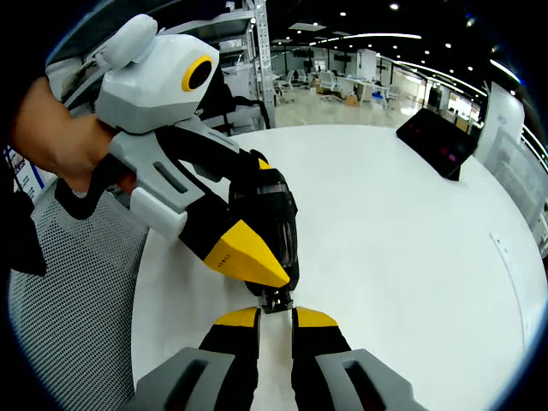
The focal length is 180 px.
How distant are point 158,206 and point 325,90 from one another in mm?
4633

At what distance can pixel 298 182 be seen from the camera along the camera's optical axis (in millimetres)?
262

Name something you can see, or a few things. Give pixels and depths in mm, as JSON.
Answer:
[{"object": "tape measure", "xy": [270, 219], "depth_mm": 116}]

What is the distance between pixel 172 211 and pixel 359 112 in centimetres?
352.8

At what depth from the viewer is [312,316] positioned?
0.092 m

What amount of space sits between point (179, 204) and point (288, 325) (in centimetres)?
12.8

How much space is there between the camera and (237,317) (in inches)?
3.50

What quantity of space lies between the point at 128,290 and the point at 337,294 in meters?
0.247

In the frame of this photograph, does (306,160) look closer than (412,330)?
No

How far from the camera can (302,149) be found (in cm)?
33.3

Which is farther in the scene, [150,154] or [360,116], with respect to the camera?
[360,116]

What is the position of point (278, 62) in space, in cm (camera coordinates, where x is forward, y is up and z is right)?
(382.4, 448.9, 6.2)

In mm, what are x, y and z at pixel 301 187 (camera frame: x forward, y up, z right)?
(254, 43, 36)

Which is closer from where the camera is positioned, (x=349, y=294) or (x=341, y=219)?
(x=349, y=294)

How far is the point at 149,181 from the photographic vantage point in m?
0.073

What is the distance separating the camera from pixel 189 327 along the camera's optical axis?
134 mm

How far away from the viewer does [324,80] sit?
10.664 feet

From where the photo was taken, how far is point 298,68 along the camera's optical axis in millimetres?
4042
